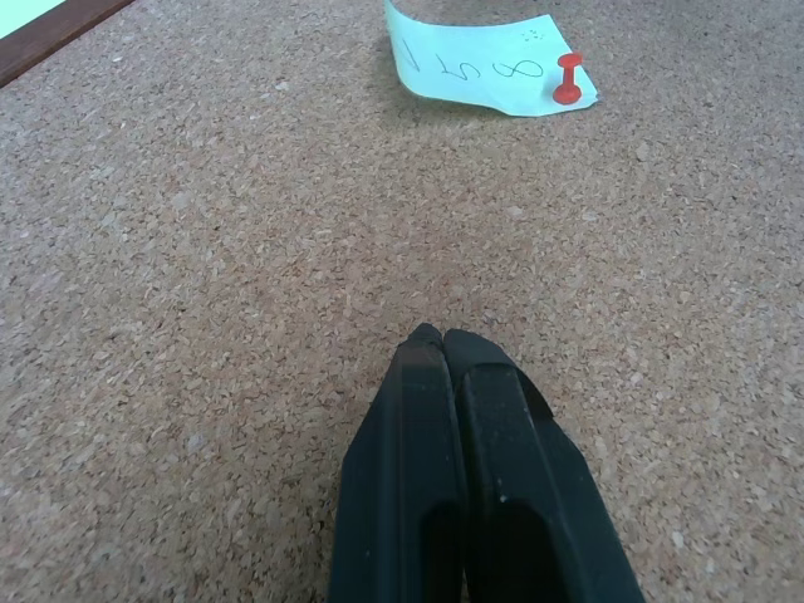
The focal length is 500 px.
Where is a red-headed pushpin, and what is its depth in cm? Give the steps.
Position in the image: (568, 78)
Opposite edges: (566, 103), (568, 53)
Span in pixels = √((568 − 566)² + (103 − 53)²) = 50 px
Physical span ≈ 1.4 cm
Distance = focal length × physical span / span in pixels = 500 × 1.4 / 50 = 14.0 cm
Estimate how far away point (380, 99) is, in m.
0.152
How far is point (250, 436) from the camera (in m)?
0.095
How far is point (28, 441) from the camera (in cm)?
9.4
